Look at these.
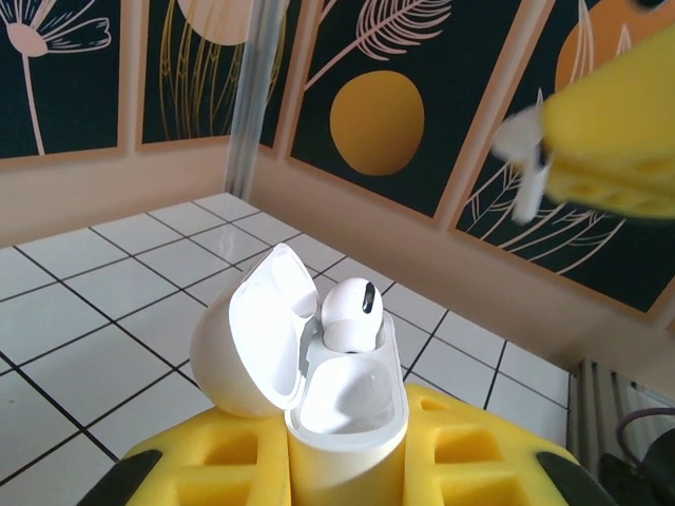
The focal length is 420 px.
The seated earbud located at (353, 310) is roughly 1.5 centimetres across.
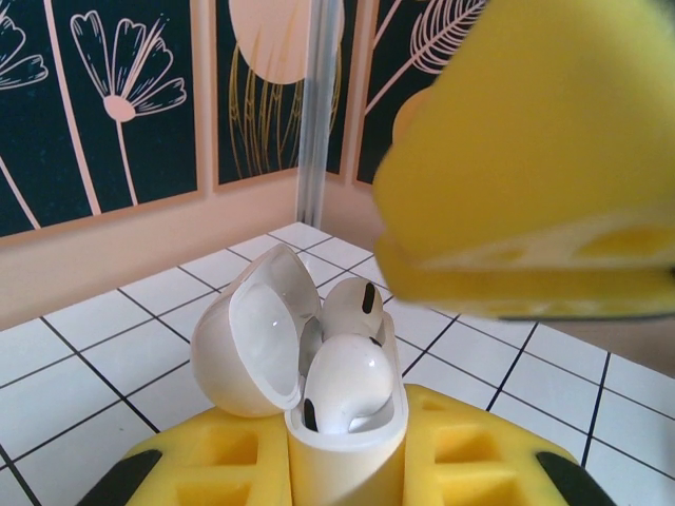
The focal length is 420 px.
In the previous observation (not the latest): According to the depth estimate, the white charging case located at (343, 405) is 7.5 centimetres from the camera.
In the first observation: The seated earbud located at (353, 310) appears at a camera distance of 9.7 centimetres.
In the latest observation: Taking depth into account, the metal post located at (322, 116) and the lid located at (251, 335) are 80.9 centimetres apart.
